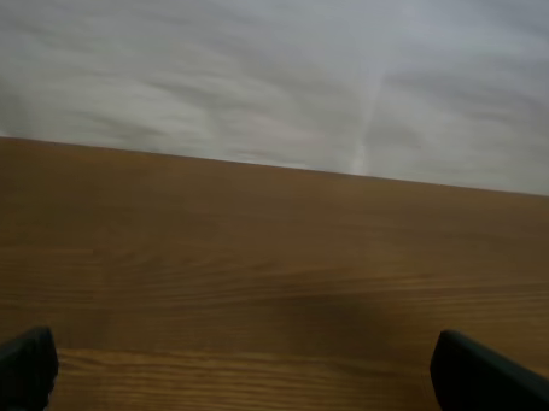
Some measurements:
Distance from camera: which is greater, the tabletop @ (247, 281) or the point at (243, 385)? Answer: Probably the tabletop @ (247, 281).
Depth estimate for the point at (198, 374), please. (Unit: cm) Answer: It's roughly 29 cm from the lens.
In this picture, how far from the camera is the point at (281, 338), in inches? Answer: The depth is 13 in.
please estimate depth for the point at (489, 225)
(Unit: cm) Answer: Roughly 62 cm.
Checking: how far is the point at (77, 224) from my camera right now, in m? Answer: 0.42 m from the camera.
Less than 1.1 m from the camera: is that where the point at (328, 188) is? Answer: yep
